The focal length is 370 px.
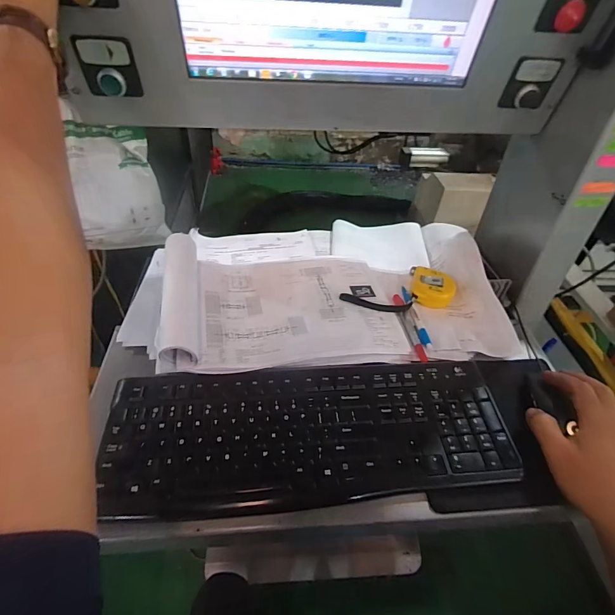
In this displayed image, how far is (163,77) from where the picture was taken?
424mm

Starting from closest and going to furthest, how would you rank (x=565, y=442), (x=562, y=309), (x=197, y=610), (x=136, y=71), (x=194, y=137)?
(x=565, y=442)
(x=136, y=71)
(x=197, y=610)
(x=562, y=309)
(x=194, y=137)

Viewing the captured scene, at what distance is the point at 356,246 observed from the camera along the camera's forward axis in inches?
25.56

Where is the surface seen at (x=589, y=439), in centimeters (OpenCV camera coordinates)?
(27.9, 13.0, 36.2)

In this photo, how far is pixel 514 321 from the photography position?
1.845ft

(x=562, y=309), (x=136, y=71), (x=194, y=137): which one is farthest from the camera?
(x=194, y=137)

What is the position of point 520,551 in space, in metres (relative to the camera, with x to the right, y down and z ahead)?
(0.772, 0.887, 1.326)

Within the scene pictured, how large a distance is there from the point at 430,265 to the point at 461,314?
11.7 cm

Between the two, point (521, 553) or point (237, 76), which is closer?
point (237, 76)

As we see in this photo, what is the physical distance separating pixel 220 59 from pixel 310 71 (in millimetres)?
104

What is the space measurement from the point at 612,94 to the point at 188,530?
652 mm

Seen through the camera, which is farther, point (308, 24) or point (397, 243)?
point (397, 243)

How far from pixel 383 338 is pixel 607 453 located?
0.252 m

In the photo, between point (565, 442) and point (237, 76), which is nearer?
point (565, 442)

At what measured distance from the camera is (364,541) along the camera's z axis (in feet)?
3.836

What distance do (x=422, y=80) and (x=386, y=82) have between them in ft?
0.152

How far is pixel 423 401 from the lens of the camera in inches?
16.80

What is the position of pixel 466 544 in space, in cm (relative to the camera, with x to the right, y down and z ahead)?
(59.6, 89.0, 137.0)

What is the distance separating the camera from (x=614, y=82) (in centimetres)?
41.5

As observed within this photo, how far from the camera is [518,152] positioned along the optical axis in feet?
1.834

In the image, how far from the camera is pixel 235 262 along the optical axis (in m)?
0.594

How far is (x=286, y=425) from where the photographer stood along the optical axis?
1.306 feet

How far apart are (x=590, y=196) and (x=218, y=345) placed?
51.4 centimetres
